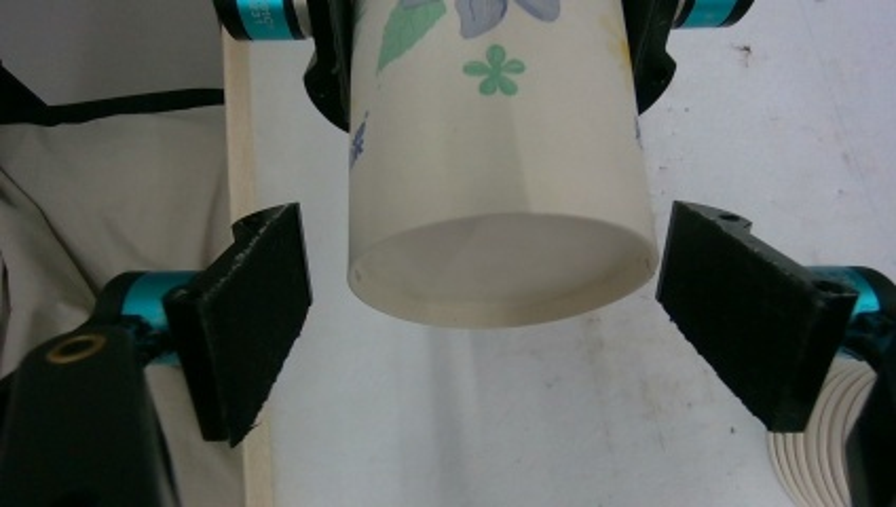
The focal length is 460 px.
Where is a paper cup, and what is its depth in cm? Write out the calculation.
Position in the image: (501, 237)
Endpoints: (351, 163), (641, 163)
Size in the image = 641 - 351 = 290 px
True size ≈ 4.7 cm
Depth = focal length * true size / size in the image = 460 * 4.7 / 290 = 7.5 cm
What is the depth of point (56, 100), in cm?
90.8
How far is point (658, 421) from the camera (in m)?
0.20
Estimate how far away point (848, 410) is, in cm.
16.8
